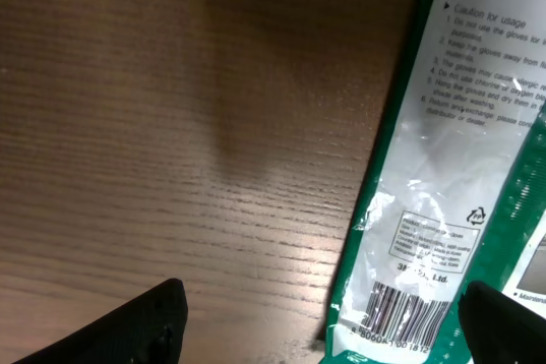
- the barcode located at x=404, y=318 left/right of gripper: Right.
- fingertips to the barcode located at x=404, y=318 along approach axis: 0.042 meters.
